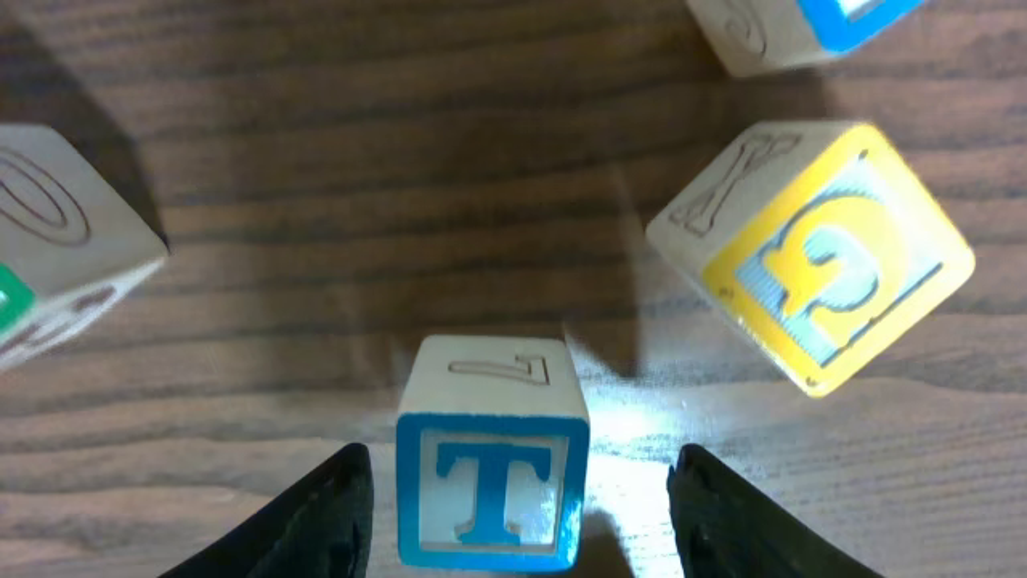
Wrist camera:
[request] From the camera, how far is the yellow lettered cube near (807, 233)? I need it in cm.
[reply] 7
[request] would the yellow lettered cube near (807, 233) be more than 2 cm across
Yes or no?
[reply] Yes
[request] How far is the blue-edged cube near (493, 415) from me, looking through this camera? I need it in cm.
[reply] 8
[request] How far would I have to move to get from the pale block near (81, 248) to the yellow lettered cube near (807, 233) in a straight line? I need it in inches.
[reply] 4
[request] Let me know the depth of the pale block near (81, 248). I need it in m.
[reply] 0.08
